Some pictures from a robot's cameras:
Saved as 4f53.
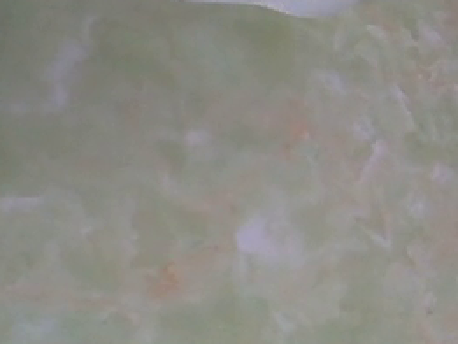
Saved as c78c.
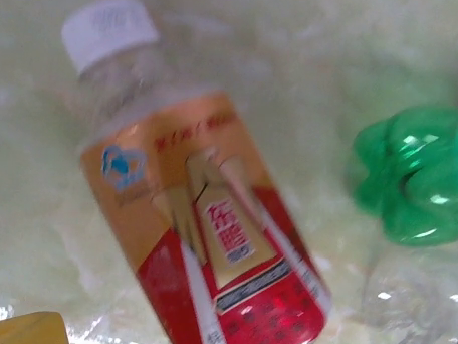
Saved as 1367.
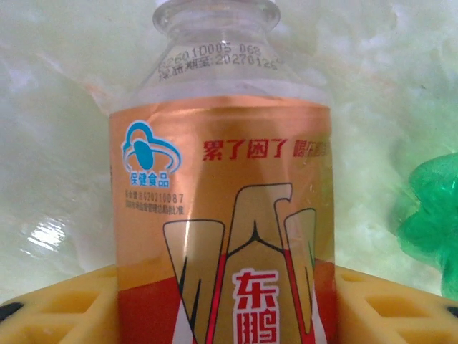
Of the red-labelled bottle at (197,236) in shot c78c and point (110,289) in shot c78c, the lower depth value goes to the red-labelled bottle at (197,236) in shot c78c.
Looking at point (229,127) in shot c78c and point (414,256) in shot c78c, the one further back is point (414,256) in shot c78c.
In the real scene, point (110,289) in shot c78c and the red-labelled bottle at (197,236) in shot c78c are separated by 69 mm, point to point.
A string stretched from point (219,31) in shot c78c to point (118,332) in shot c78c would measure 139 mm.
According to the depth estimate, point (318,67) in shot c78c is 191 mm from the camera.
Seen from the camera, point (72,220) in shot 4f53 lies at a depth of 250 mm.
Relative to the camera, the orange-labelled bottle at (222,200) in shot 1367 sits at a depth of 52 mm.
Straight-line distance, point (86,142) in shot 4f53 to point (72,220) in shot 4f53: 29 mm.
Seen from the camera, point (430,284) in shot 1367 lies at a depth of 136 mm.
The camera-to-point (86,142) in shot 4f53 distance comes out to 260 mm.
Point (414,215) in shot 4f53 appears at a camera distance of 331 mm.
